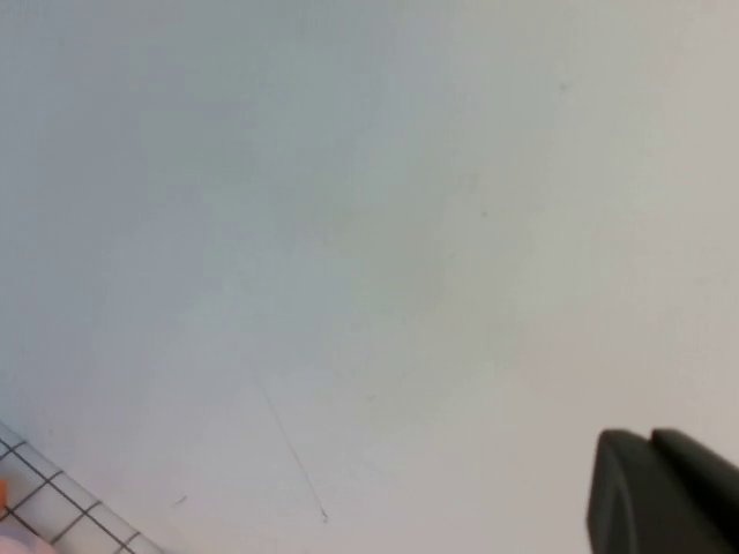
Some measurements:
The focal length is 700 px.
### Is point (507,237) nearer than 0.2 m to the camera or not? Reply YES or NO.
NO

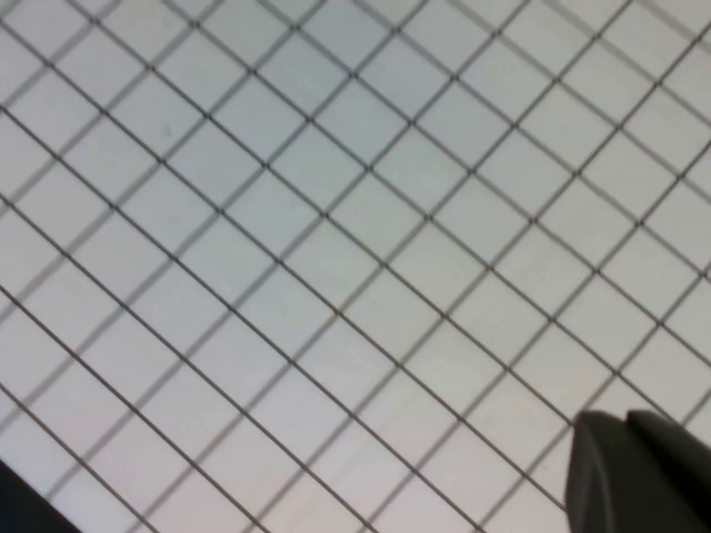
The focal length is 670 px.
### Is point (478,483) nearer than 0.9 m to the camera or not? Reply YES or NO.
YES

